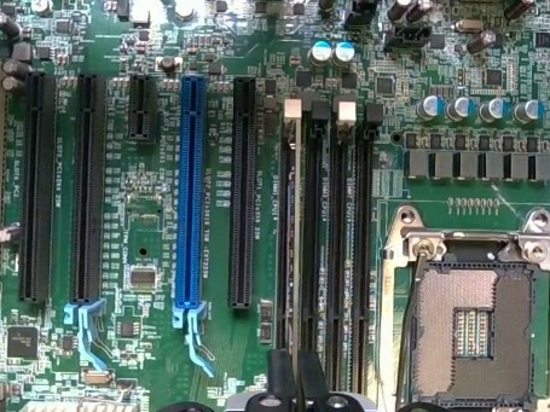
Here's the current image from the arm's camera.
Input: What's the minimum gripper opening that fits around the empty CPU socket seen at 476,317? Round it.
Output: 5 cm.
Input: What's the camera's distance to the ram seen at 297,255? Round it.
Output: 19 cm.
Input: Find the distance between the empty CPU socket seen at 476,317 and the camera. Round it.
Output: 19 cm.
